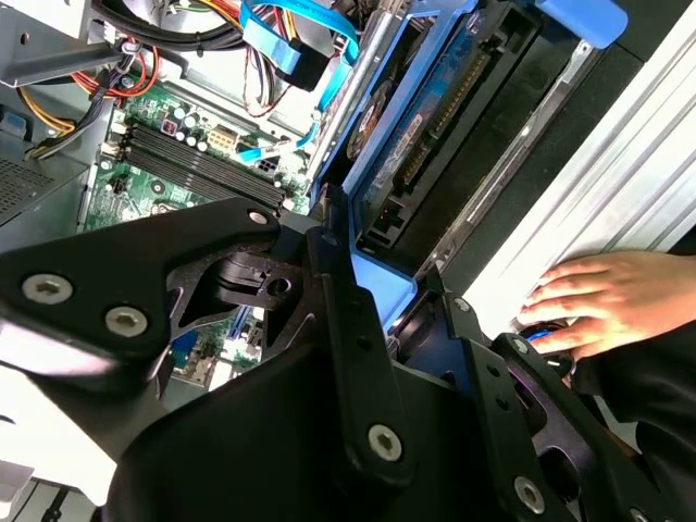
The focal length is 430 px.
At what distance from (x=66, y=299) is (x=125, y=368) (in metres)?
0.014

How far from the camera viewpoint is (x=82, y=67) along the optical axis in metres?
0.255

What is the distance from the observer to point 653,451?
0.617m

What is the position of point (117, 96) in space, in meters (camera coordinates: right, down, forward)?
(-0.164, -0.117, 0.306)

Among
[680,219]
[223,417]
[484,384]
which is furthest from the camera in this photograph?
[680,219]

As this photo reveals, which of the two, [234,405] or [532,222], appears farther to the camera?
[532,222]

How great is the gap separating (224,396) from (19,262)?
3.7cm

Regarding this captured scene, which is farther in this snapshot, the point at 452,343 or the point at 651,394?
the point at 651,394

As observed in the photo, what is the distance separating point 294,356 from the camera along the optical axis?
0.272ft

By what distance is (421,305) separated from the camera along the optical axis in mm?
138

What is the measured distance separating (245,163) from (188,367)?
222mm

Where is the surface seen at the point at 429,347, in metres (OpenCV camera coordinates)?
(0.023, 0.025, 0.121)

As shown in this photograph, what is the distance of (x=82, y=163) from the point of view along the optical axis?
0.367 m

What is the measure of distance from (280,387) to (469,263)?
0.172 metres

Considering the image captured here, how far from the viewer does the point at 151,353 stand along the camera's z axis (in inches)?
2.50

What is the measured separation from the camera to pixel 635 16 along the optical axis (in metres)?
0.171

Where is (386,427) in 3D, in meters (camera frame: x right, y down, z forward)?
(0.006, 0.027, 0.068)

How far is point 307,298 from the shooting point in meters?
0.101

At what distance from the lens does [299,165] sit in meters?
0.361

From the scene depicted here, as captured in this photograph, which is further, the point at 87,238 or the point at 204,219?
the point at 204,219

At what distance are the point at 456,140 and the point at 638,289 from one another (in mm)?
365

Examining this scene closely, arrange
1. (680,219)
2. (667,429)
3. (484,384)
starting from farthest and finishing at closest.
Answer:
(667,429)
(680,219)
(484,384)

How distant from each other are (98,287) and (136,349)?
0.013m
